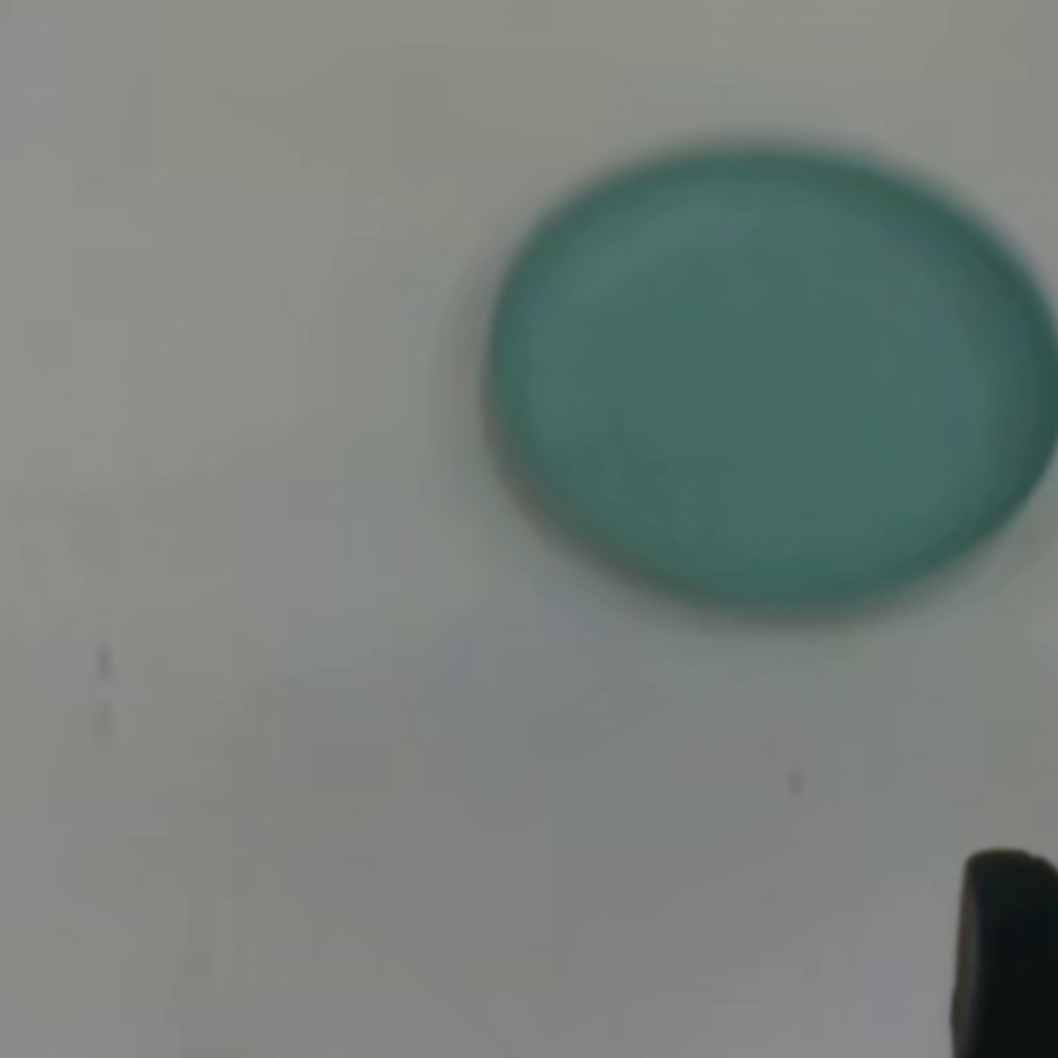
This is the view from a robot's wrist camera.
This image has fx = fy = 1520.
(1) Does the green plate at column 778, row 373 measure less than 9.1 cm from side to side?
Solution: No.
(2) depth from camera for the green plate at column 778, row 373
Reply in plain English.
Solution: Estimated at 53.3 cm.
